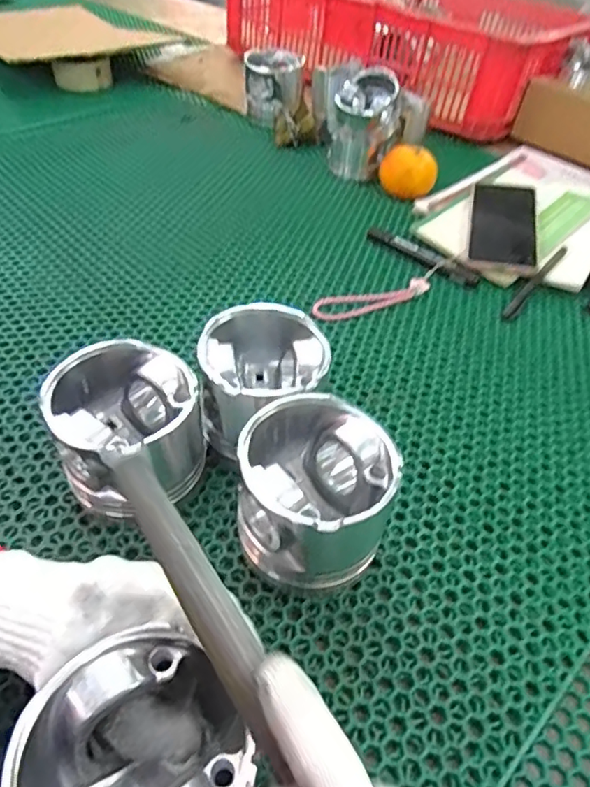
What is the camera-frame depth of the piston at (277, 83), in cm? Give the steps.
Edge pixels: (271, 48), (271, 128)
Real size across the view: about 12.9 cm
Size in pixels = 128 - 48 = 80 px
Focal length: about 550 px
Distance = focal length * real size / size in pixels = 550 * 12.9 / 80 = 88.7 cm
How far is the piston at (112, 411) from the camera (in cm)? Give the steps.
Edge pixels: (122, 339), (122, 519)
Real size across the view: about 12.1 cm
Size in pixels = 519 - 339 = 180 px
Distance = focal length * real size / size in pixels = 550 * 12.1 / 180 = 37.0 cm
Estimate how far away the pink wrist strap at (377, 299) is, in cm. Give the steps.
Edge pixels: (311, 313), (429, 288)
Real size across the view: about 12.5 cm
Size in pixels = sqrt((429 - 311)^2 + (313 - 288)^2) = 121 px
Distance = focal length * real size / size in pixels = 550 * 12.5 / 121 = 56.8 cm
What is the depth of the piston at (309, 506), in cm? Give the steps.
Edge pixels: (320, 392), (320, 595)
Real size across the view: about 13.0 cm
Size in pixels = 595 - 392 = 203 px
Distance = focal length * real size / size in pixels = 550 * 13.0 / 203 = 35.2 cm
